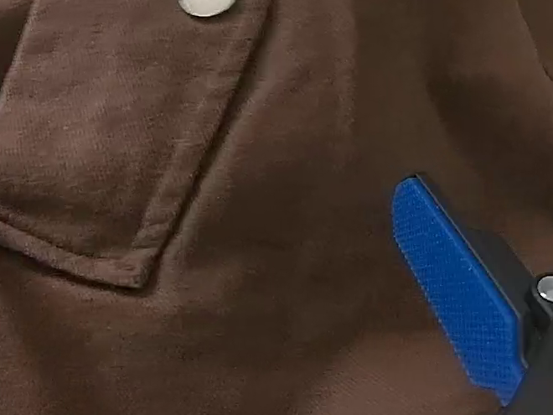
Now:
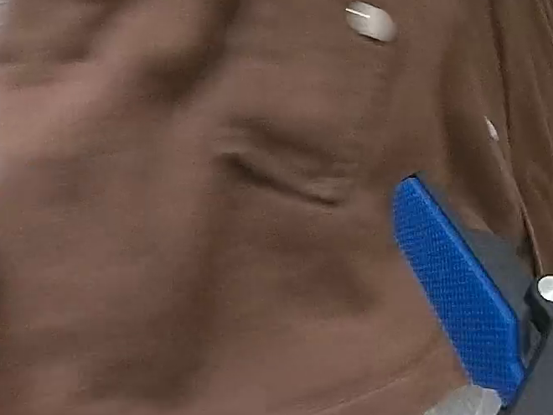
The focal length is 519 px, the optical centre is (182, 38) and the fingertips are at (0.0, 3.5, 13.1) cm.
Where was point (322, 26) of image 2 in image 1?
[126, 24]
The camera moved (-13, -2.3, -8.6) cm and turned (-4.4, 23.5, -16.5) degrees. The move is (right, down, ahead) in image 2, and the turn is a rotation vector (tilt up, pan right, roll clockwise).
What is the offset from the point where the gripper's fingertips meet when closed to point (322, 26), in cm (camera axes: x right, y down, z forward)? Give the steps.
Match in image 1: (126, 24)
Lens distortion: small
Without the rotation = (126, 24) rotated by (4.4, -23.5, 16.5) degrees = (-97, -72)
Parallax in x = -97 - 322 = -419 px
Pixels from centre = -97 - 182 = -279 px
Depth = (focal length × move right - pixels from centre × move ahead) / parallax = (519 × (-13) - (-279) × (-8.6)) / (-419) = (-6747 - 2399.4) / (-419) = -9146.4 / (-419) = 21.8 cm
Right of the camera = (x - centre x) × depth / focal length = (322 - 182) × 21.8 / 519 = 5.9 cm
Down from the camera = (y - centre y) × depth / focal length = (26 - 38) × 21.8 / 519 = -0.5 cm
From the fingertips = (right, down, depth) - fingertips = (5.9, -0.5, 21.8) - (0.0, 3.5, 13.1) = (5.9, -4.0, 8.7) cm
Would the fingertips close on that exact spot? no
